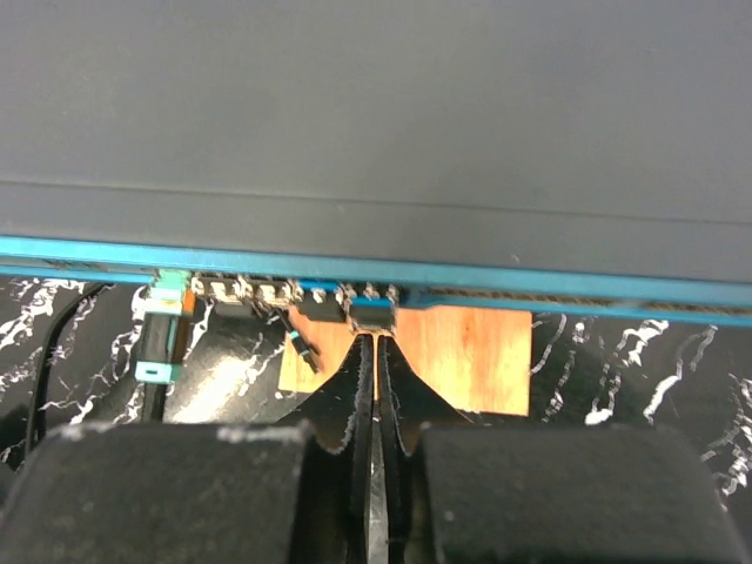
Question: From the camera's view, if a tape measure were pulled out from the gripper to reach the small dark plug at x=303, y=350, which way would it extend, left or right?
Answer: Left

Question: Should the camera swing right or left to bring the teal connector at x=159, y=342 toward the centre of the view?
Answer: Left

